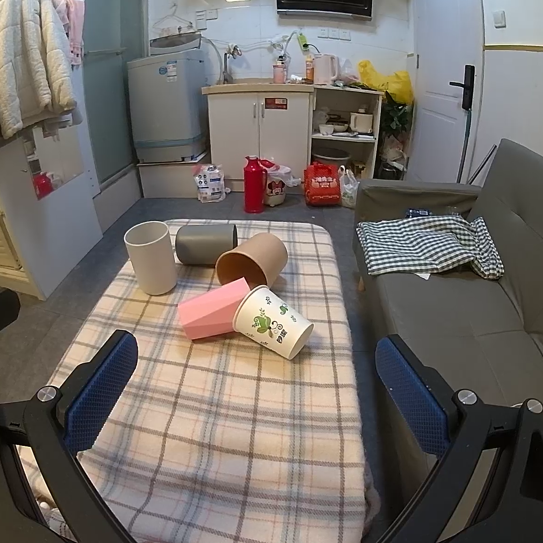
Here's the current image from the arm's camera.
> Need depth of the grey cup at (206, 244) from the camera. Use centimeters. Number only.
47.7
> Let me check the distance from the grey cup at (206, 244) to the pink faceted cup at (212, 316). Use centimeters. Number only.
16.0
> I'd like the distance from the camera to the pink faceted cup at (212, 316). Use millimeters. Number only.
351
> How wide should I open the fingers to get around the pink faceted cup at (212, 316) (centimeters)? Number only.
5.8
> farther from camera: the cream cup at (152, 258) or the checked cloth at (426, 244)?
checked cloth
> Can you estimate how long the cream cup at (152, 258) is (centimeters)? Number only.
12.1
